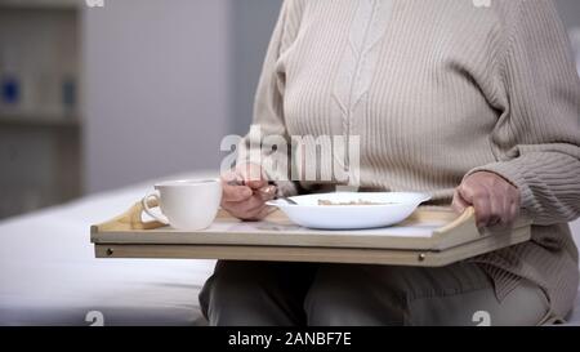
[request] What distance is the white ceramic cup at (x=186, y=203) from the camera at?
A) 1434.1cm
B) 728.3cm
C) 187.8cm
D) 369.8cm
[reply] C)
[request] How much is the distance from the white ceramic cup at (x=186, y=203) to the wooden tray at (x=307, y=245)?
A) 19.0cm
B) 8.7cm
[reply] A)
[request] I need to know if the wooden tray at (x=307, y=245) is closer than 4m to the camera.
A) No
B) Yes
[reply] B)
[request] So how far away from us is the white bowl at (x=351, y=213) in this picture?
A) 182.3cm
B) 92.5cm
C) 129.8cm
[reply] A)
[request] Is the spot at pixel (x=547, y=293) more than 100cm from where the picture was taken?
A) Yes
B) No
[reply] A)
